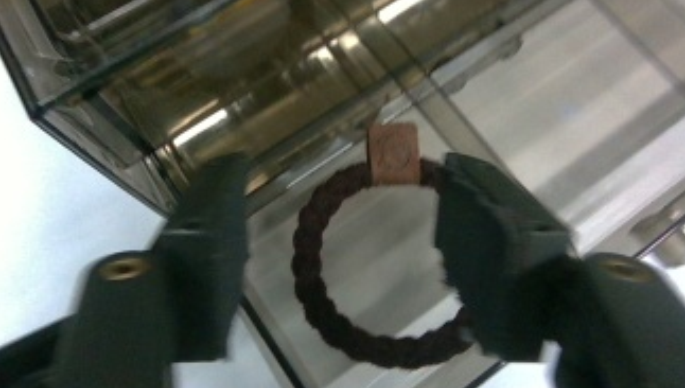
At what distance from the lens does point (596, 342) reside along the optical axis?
0.063 metres

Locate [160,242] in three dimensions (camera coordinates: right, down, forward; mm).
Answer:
(-30, 8, 73)

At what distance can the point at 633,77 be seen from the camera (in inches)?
7.44

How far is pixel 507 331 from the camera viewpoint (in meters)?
0.079

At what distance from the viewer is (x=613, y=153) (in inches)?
7.09

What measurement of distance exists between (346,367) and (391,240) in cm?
4.6

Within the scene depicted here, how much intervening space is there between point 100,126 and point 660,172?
0.188m

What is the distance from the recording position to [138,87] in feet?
0.267

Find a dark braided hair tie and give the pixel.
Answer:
(376, 263)

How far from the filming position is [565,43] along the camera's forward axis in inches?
7.60

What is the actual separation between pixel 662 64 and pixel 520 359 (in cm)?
16.6

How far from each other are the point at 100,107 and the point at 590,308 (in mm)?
84

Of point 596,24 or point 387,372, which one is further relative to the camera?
point 596,24

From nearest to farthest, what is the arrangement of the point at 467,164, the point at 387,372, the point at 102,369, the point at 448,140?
the point at 102,369
the point at 467,164
the point at 387,372
the point at 448,140

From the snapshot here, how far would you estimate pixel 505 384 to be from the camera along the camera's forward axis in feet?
0.516

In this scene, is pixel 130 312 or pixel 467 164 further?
pixel 467 164

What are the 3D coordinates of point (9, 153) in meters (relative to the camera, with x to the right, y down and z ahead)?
(-0.139, -0.017, 0.179)

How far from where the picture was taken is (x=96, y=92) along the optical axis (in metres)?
0.075
